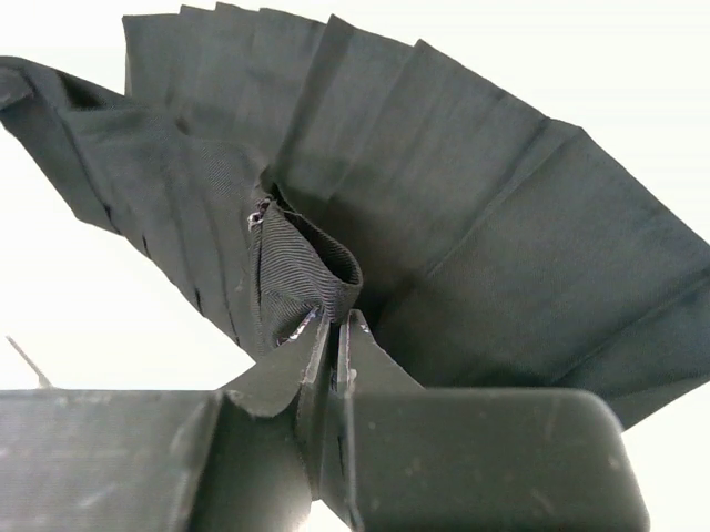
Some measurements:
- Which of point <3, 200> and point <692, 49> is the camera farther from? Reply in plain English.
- It's point <3, 200>.
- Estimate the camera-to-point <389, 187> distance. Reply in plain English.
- Close to 248mm.
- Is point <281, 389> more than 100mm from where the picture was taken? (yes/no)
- no
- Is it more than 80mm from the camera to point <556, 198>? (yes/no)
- yes
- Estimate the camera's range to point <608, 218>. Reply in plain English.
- Maybe 194mm.
